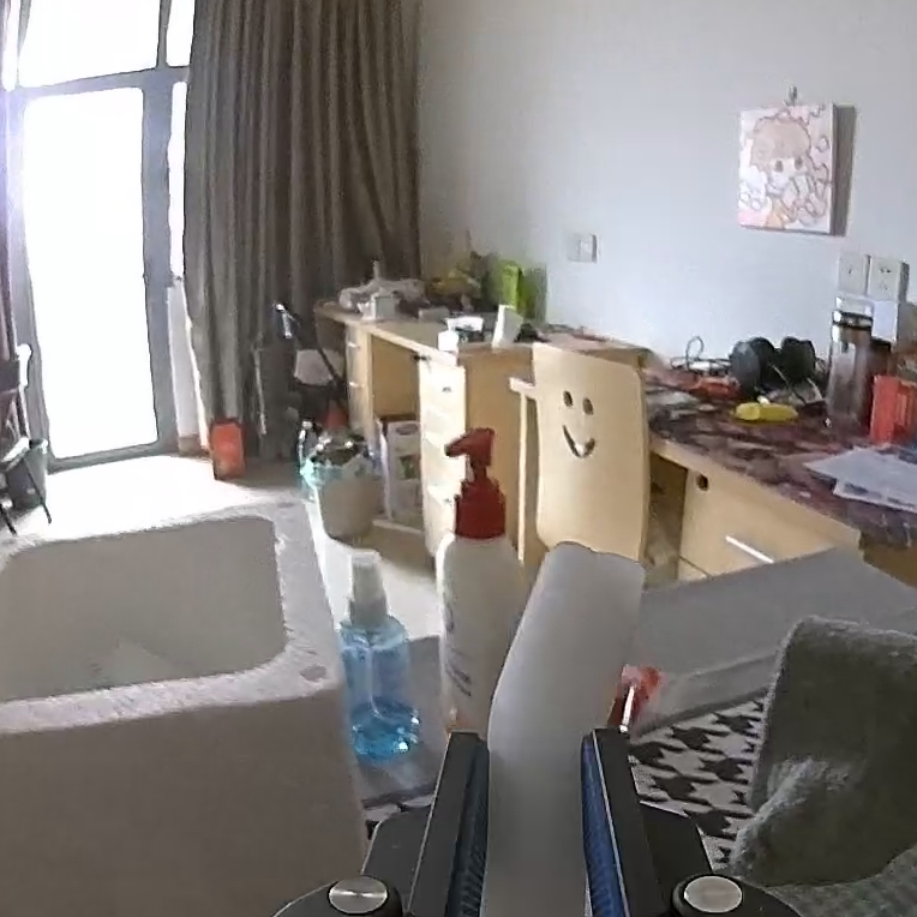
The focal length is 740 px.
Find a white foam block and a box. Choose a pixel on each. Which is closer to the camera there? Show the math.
White foam block: pixel (115, 736), depth ≈ 20.2 cm
Box: pixel (395, 433), depth ≈ 257.4 cm
Comparison: 20.2 < 257.4
Answer: white foam block
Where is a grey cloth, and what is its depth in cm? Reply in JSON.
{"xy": [301, 173], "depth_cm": 317.9}
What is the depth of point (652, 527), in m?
1.25
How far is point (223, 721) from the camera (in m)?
0.21
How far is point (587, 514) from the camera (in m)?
1.36
